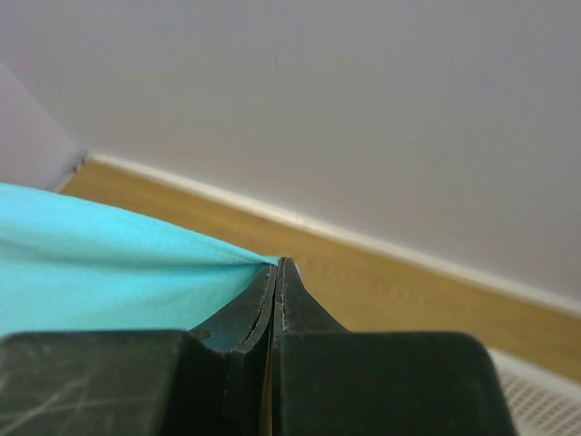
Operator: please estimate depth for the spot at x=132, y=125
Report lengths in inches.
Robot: 27.7 inches or so.
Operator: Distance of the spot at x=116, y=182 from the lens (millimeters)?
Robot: The depth is 830 millimeters.
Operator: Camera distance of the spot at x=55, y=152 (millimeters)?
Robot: Around 907 millimeters.
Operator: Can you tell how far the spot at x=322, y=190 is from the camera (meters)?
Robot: The depth is 0.598 meters.
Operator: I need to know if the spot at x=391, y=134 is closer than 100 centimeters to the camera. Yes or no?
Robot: yes
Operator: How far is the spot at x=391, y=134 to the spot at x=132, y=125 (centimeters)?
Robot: Roughly 51.5 centimeters.
